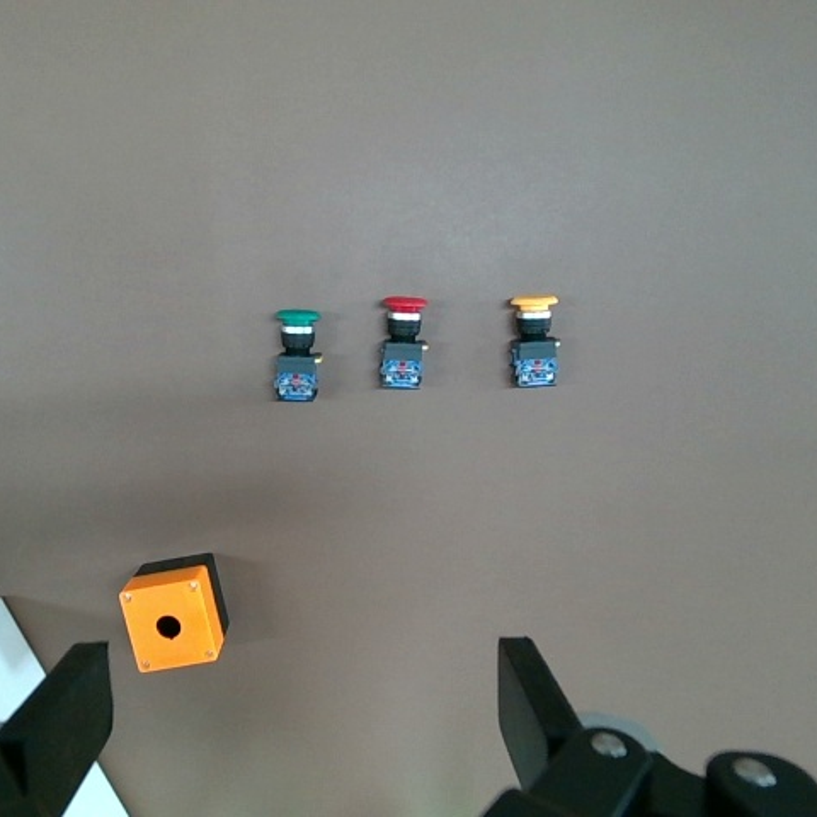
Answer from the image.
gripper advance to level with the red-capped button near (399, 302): 0.417 m.
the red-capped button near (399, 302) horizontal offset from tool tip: Right 0.059 m.
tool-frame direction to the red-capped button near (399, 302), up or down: Up.
